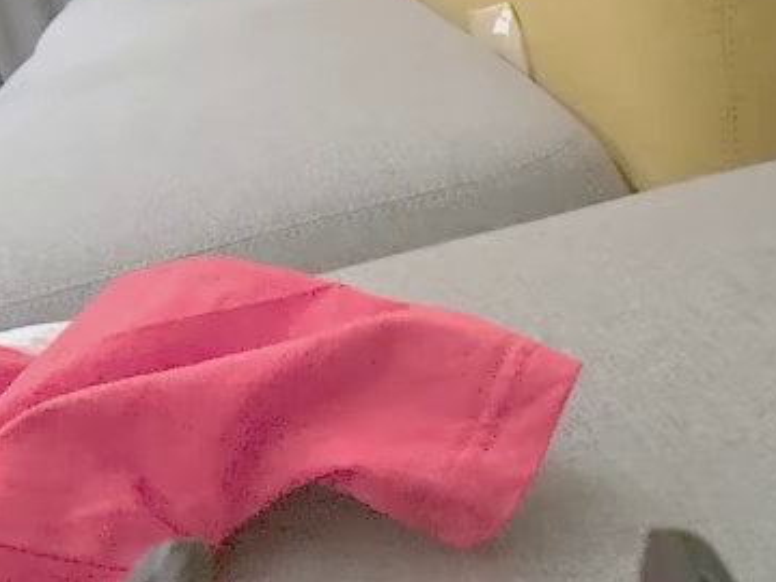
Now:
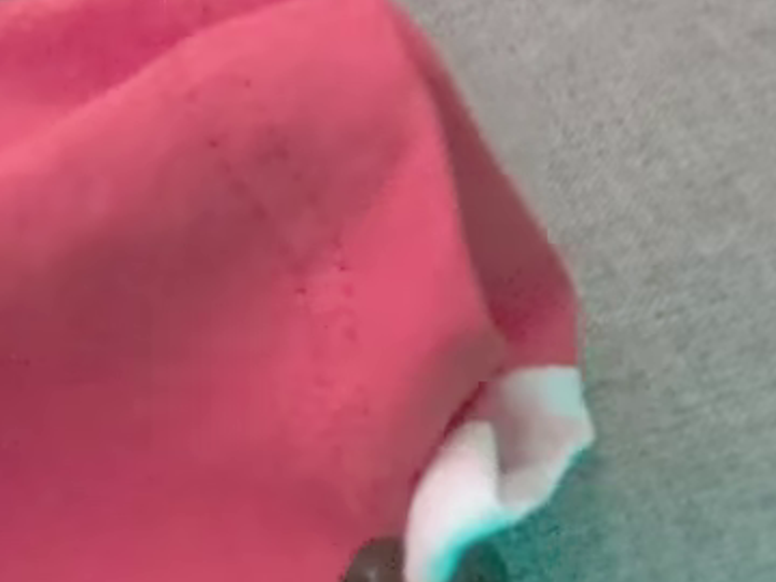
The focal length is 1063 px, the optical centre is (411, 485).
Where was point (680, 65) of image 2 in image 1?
out of view
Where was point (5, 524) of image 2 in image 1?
out of view
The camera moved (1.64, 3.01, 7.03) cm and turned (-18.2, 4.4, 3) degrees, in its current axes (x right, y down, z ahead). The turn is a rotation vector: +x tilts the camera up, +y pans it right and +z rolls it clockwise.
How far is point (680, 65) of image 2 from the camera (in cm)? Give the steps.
Same point in image 1: out of view, so can't triangulate
Estimated depth ≈ 14.2 cm
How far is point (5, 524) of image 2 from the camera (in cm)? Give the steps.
Same point in image 1: out of view, so can't triangulate
Estimated depth ≈ 10.8 cm
